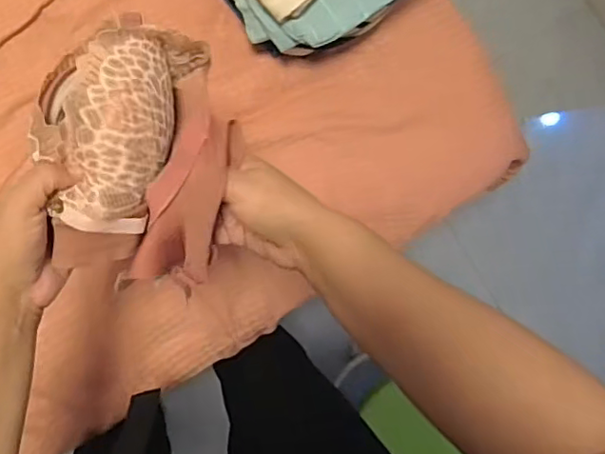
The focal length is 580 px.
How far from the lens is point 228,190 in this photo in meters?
0.417

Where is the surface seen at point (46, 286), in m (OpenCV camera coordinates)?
(-0.178, 0.043, 0.385)

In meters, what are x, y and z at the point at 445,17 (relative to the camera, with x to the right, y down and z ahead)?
(0.189, -0.289, 0.820)

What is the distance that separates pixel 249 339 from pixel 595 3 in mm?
1265

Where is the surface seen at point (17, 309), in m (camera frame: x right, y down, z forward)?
(-0.189, 0.056, 0.365)

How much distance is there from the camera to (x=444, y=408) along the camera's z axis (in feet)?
1.326

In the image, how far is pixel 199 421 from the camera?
110.3 cm

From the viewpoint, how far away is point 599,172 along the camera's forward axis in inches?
63.96

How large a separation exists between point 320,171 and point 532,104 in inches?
48.49

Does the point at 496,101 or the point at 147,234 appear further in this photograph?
the point at 496,101

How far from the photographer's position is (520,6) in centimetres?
168.6

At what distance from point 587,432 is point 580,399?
0.016 metres

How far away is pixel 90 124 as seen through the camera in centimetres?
36.2

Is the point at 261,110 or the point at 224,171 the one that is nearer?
the point at 224,171

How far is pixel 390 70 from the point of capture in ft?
2.671

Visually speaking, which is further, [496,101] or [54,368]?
[496,101]

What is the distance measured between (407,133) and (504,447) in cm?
51.4

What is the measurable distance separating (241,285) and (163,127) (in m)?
0.426

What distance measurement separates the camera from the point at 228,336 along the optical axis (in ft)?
2.648

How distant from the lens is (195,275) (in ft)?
1.439

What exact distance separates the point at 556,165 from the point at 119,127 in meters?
1.517

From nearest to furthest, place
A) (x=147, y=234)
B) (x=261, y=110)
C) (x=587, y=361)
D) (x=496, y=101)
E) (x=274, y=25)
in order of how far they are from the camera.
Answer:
(x=147, y=234)
(x=274, y=25)
(x=261, y=110)
(x=496, y=101)
(x=587, y=361)

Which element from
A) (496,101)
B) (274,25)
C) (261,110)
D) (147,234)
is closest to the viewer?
(147,234)
